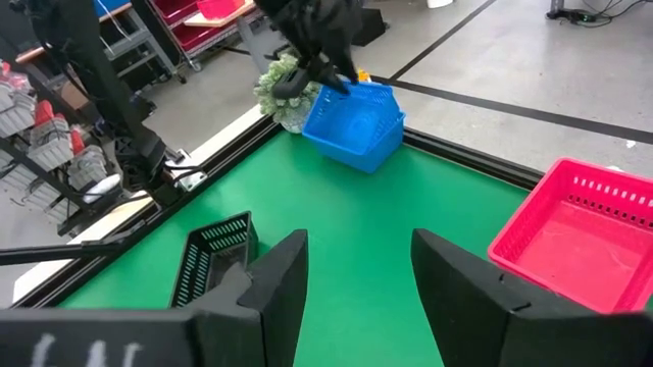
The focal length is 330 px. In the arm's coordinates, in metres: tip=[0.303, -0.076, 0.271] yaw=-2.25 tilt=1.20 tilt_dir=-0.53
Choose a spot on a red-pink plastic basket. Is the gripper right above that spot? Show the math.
Red-pink plastic basket: pixel (572, 243)
Going straight down, the gripper lands: below the image
Gap right in the image ≈ 0.162 m
Gap up in the image ≈ 0.148 m
Image right, in the arm's axes = (cos(yaw), sin(yaw)) = (cos(-2.25), sin(-2.25)) = (-0.628, -0.778)
Image up, in the arm's axes = (-sin(yaw), cos(yaw)) = (0.778, -0.628)
Move = gap right × image right + gap up × image up = 0.162 × (-0.628, -0.778) + 0.148 × (0.778, -0.628) = (0.013, -0.219) m
Target = tip + move = (0.303, -0.076) + (0.013, -0.219) = (0.316, -0.295) m
Distance to move = √(0.013² + (-0.219)²) = 0.219 m
Lined up (within 0.02 m)? 0.219 ≥ 0.02, so no
